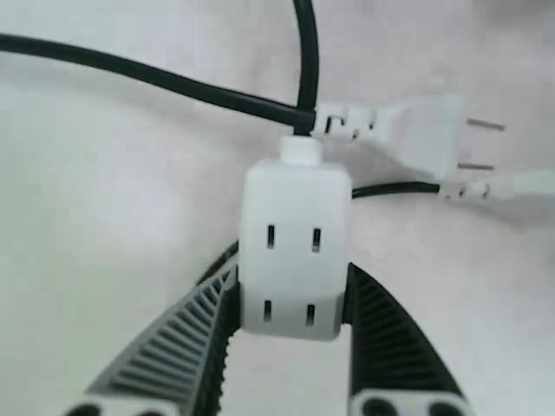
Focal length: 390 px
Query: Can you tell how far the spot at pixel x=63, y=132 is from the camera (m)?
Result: 0.132 m
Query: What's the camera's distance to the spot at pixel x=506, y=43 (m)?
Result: 0.122 m
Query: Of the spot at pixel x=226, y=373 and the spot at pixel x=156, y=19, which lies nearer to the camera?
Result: the spot at pixel x=156, y=19
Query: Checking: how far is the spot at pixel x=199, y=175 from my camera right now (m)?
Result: 0.139 m
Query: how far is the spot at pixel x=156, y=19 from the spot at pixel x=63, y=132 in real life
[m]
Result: 0.049 m
